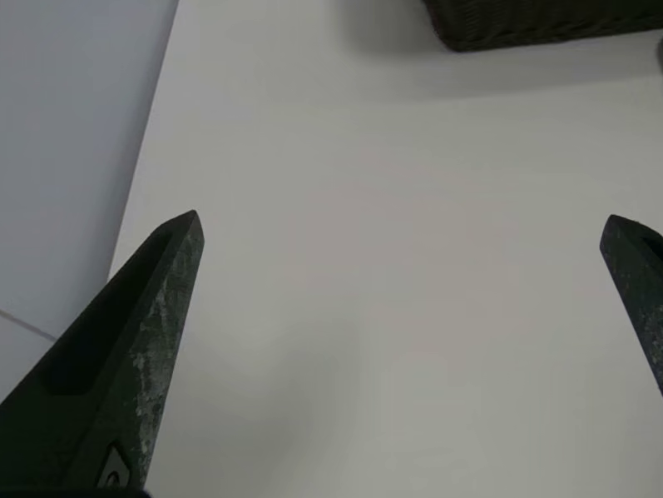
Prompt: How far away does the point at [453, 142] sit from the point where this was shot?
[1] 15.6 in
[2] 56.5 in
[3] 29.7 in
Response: [1]

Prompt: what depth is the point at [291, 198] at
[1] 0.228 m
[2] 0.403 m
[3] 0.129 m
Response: [2]

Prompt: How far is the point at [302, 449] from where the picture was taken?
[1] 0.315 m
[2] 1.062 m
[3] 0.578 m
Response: [1]

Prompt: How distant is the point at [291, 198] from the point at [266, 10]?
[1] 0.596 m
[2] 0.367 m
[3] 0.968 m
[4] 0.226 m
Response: [4]

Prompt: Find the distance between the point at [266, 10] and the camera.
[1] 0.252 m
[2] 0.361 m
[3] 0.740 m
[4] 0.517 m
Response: [4]

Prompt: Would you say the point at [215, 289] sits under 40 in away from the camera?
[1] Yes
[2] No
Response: [1]

